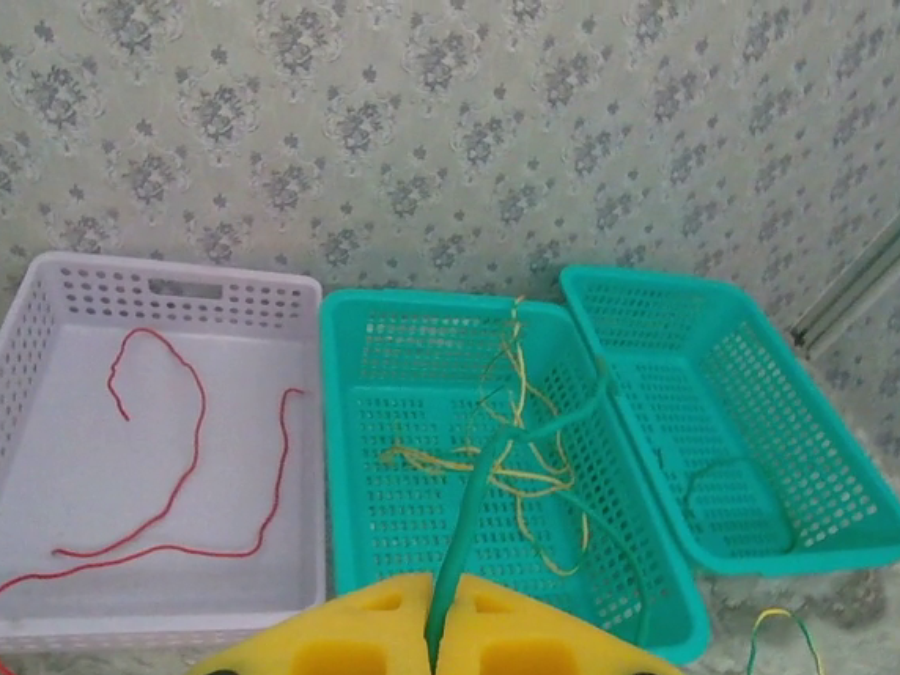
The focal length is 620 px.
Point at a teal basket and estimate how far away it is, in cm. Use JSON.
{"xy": [774, 494], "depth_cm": 65.7}
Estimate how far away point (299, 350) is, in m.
0.648
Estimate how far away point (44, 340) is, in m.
0.559
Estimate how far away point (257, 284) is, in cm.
59.7
